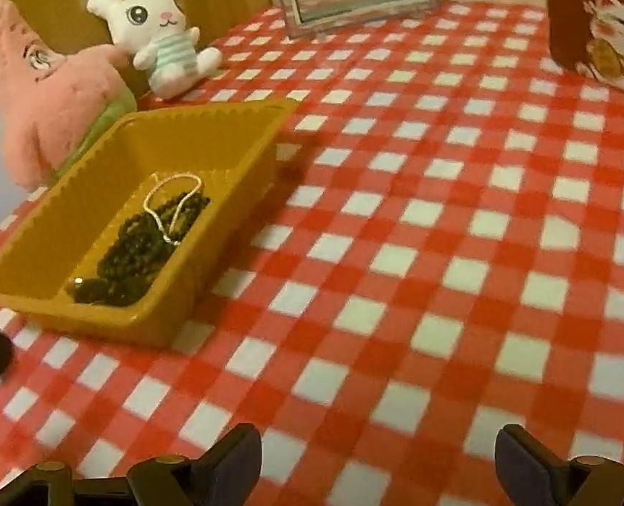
Query: What's the distance to the spot at [269, 475] from the camera position? Answer in cm.
Result: approximately 27.7 centimetres
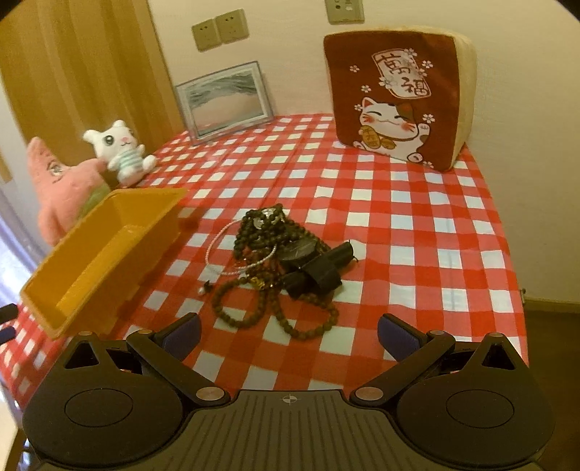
Query: What's the distance to the spot at [94, 340] from the camera position? Answer in cm.
Result: approximately 7.0 centimetres
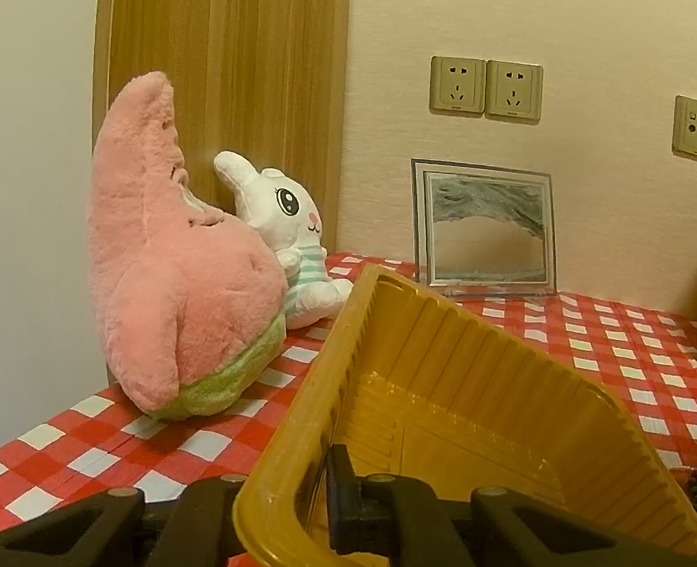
Query: What's the distance to the spot at [418, 176] from the camera position? Answer in cm.
Result: approximately 62.1 centimetres
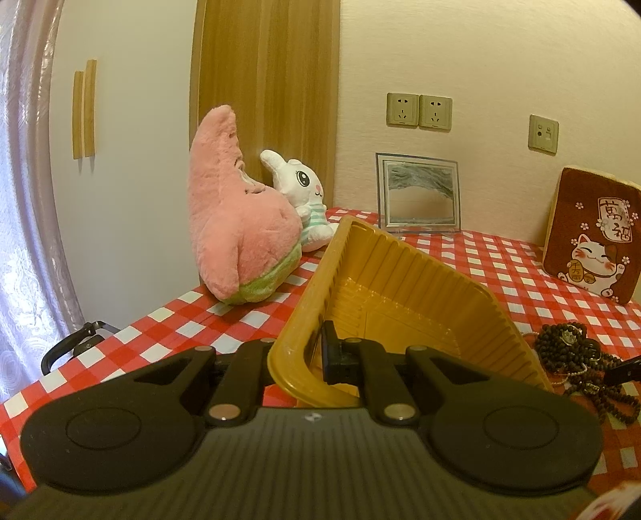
Query: What's the distance to the spot at [427, 302] from the camera position? Answer in cm.
Result: approximately 32.8 centimetres
